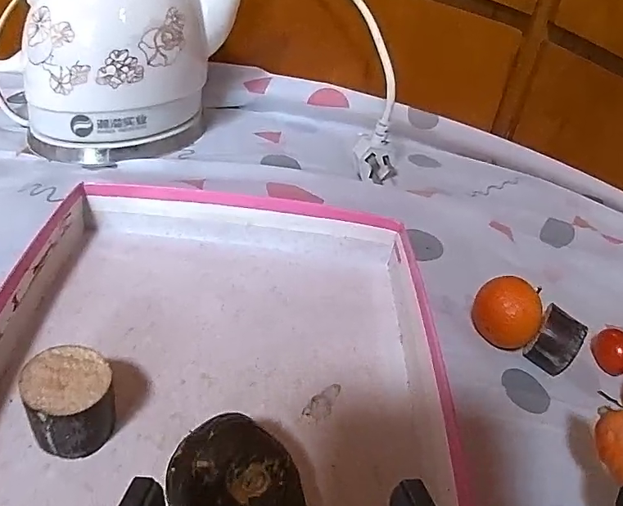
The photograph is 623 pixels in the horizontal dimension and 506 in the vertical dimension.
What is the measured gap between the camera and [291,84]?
0.452 meters

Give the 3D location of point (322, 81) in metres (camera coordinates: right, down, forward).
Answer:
(0.012, -0.169, 0.473)

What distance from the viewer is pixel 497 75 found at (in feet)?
1.482

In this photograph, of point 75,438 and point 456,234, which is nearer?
point 75,438

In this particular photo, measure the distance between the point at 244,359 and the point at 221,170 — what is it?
0.155 metres

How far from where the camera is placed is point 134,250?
0.868 feet

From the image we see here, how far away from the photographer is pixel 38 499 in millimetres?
142

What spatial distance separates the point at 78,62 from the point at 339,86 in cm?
23.8

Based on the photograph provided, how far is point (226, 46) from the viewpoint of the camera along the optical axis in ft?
1.509

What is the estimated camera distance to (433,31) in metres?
0.437

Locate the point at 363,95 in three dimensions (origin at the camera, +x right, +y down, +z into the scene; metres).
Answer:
(0.050, -0.149, 0.457)

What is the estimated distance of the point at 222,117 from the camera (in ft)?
1.457

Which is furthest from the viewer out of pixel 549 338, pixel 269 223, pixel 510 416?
pixel 269 223

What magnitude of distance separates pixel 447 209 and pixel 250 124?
0.191 metres

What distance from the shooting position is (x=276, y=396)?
0.663 ft

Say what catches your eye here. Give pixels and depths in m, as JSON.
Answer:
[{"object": "dark round fruit", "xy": [237, 487], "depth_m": 0.132}]

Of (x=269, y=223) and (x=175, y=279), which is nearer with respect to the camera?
(x=175, y=279)

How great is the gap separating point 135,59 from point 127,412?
0.242m
